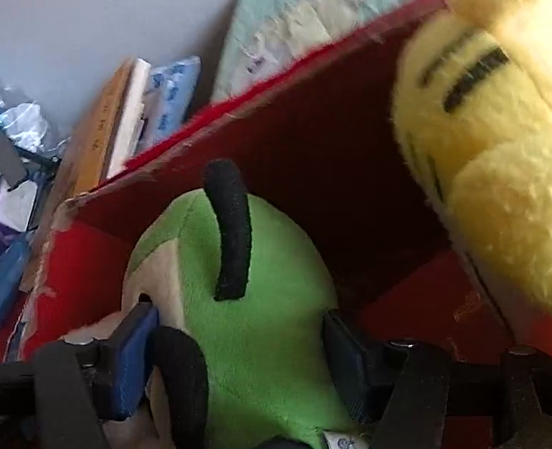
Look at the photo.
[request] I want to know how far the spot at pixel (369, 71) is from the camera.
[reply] Looks like 7.5 in.
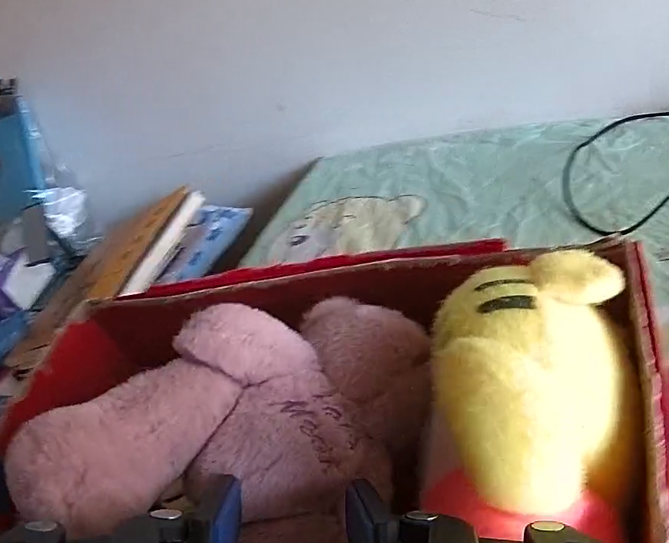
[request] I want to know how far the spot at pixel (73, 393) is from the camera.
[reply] Looks like 11.6 in.
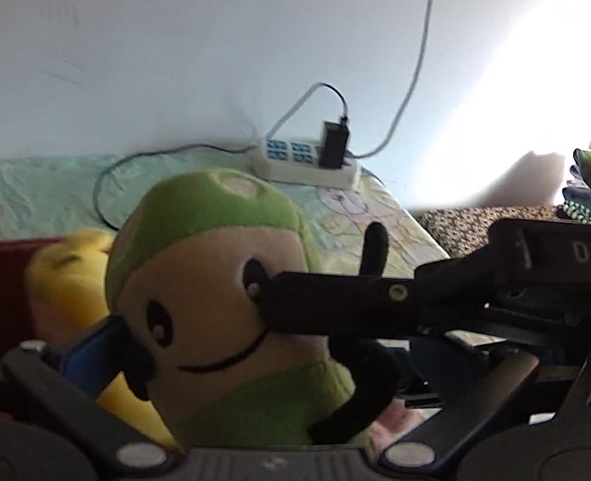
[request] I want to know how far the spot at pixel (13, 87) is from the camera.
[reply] Looks like 22.1 in.
